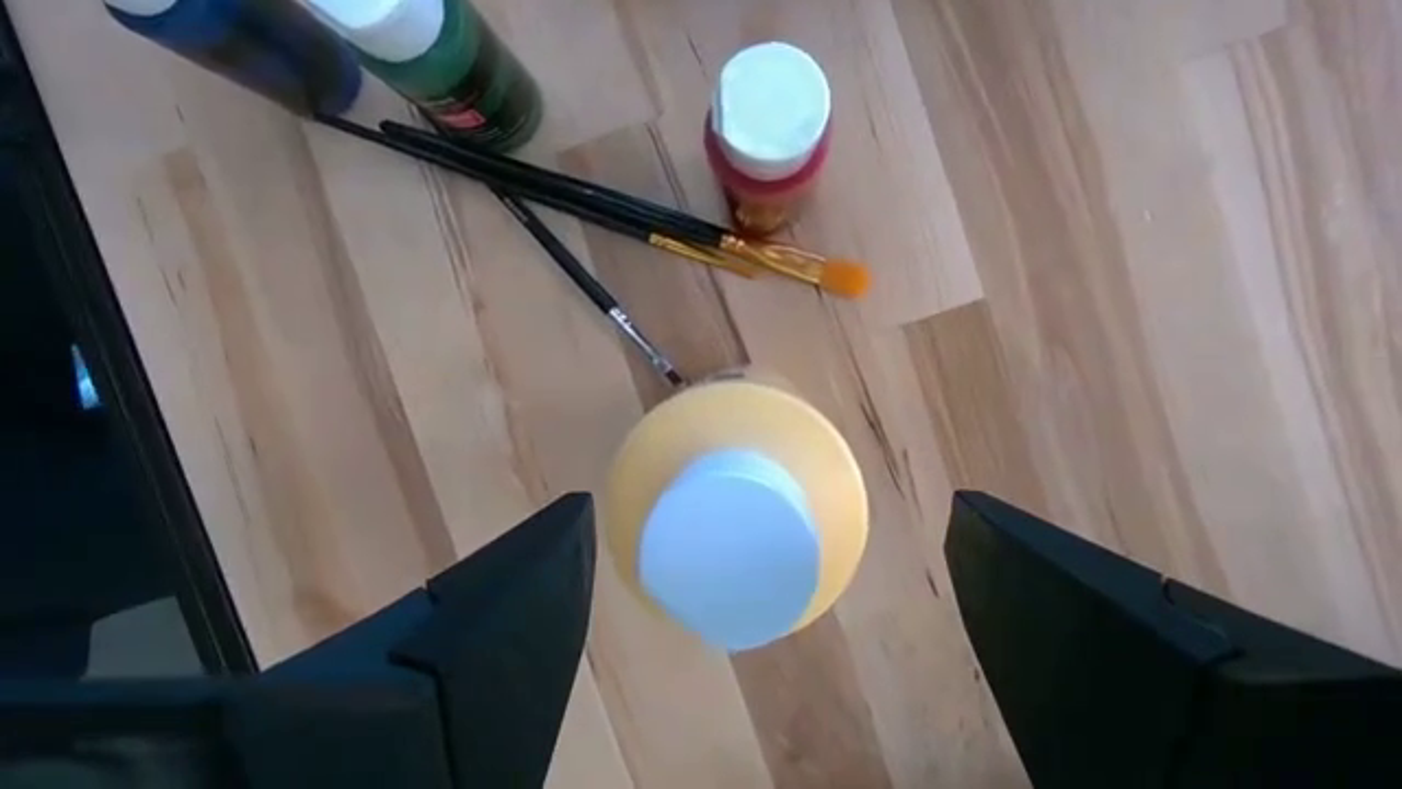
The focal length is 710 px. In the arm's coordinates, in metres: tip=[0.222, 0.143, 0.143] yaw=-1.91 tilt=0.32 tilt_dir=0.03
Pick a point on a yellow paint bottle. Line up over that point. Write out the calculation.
Yellow paint bottle: at (734, 516)
Spot straight below the gripper: (785, 517)
Offset right in the image ≈ -0.008 m
Offset up in the image ≈ 0.000 m
Image right, in the arm's axes = (cos(yaw), sin(yaw)) = (cos(-1.91), sin(-1.91)) = (-0.333, -0.943)
Image up, in the arm's axes = (-sin(yaw), cos(yaw)) = (0.943, -0.333)
Move = offset right * image right + offset up * image up = -0.008 * (-0.333, -0.943) + 0.000 * (0.943, -0.333) = (0.003, 0.008) m
New position = tip + move = (0.222, 0.143) + (0.003, 0.008) = (0.225, 0.151) m
Distance to move = sqrt(0.003^2 + 0.008^2) = 0.009 m
Lined up before moving (within 0.02 m)? 0.009 < 0.02, so yes
